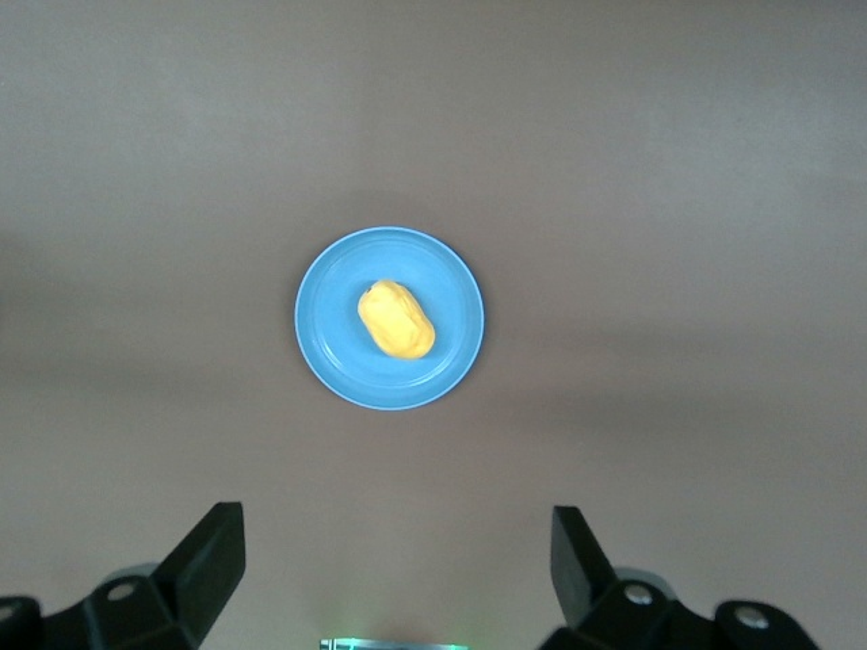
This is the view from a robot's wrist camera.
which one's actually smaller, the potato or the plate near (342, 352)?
potato
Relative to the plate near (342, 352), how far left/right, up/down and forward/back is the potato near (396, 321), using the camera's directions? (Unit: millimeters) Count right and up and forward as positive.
(63, 34, -52)
